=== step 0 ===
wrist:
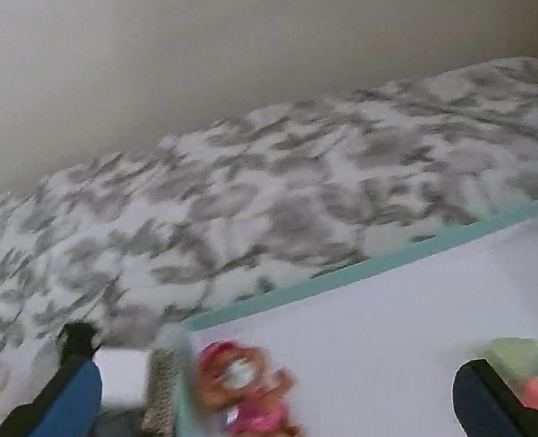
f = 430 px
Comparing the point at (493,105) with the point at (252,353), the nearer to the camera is the point at (252,353).
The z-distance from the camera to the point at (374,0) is 436 mm.
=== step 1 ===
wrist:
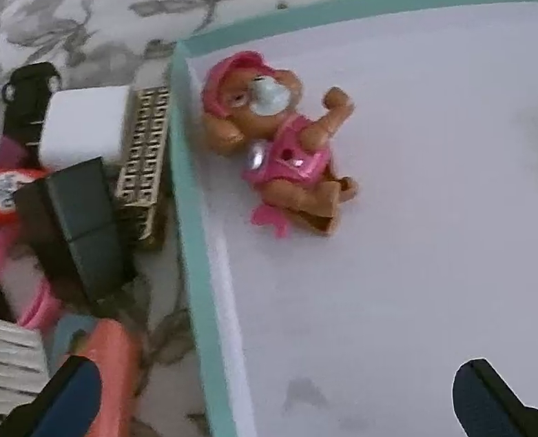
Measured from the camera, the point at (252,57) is 158 mm away.
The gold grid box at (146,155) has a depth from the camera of 177 mm.
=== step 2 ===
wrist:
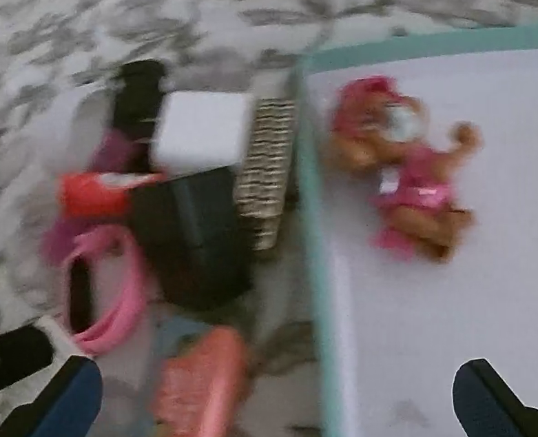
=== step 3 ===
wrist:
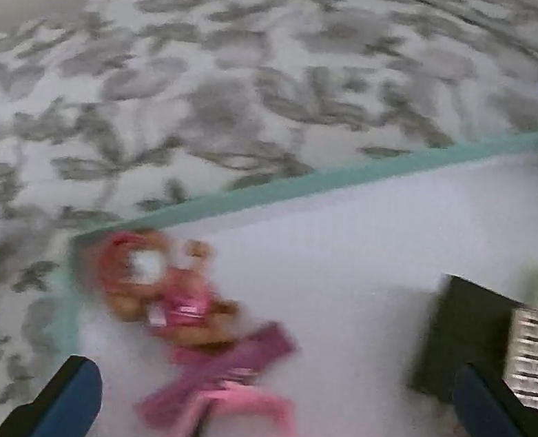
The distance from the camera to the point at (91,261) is 224 mm.
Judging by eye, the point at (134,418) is 189 mm from the camera.
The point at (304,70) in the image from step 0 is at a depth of 492 mm.
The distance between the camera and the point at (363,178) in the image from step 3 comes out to 213 mm.
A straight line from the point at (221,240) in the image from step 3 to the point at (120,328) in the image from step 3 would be 73 mm long.
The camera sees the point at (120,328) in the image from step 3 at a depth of 212 mm.
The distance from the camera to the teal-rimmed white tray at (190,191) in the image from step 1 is 155 mm.
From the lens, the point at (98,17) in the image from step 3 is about 365 mm away.
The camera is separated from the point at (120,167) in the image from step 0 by 486 mm.
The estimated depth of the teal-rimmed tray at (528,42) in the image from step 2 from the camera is 168 mm.
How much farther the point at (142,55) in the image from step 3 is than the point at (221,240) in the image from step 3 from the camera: 93 mm.
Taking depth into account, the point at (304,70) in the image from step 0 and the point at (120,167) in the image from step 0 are 251 mm apart.
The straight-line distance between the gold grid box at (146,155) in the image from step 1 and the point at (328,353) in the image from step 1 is 110 mm.
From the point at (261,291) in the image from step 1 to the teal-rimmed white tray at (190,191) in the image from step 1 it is 46 mm.
